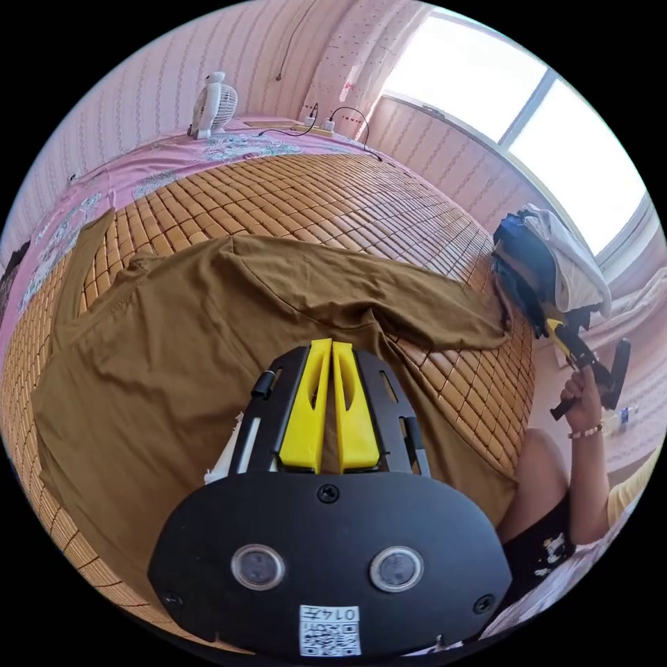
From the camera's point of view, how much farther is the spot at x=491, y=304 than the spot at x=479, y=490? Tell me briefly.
6.8 inches, approximately.
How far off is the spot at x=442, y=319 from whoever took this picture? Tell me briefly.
Close to 10.4 inches.
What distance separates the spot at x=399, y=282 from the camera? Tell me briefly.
Roughly 10.5 inches.
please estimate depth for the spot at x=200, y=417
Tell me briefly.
5.4 inches or so.
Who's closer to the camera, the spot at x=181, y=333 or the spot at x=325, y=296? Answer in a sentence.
The spot at x=181, y=333 is closer to the camera.
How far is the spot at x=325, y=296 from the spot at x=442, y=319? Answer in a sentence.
My estimate is 6.9 inches.
